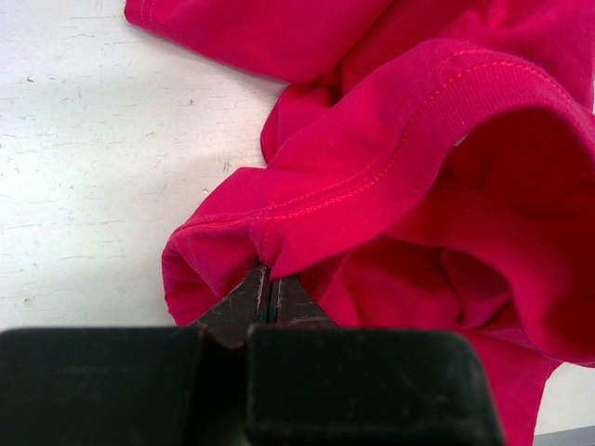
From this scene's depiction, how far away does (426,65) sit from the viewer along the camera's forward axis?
0.115 meters

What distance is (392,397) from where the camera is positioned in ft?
0.101

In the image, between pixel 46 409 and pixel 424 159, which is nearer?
pixel 46 409

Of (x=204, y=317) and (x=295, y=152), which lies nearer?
(x=204, y=317)

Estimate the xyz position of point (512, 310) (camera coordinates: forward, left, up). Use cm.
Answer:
(19.6, -12.1, -4.6)

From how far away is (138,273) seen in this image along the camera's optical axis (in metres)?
0.223

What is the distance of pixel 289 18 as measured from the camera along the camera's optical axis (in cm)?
18.3

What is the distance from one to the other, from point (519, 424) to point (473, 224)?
0.165 m

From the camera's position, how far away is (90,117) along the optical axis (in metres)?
0.220

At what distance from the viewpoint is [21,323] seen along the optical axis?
0.216m

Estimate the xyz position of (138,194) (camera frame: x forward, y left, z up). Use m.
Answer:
(0.223, 0.093, 0.020)

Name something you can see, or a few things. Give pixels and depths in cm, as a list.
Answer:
- t-shirt (418, 186): 11.0 cm

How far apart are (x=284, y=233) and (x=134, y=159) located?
147 millimetres

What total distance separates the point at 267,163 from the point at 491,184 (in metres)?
0.124

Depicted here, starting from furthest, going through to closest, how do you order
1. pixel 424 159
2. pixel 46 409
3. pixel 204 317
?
pixel 424 159, pixel 204 317, pixel 46 409

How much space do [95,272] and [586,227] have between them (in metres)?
0.248

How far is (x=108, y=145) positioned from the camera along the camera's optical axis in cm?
22.1

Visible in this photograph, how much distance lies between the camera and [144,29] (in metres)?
0.223
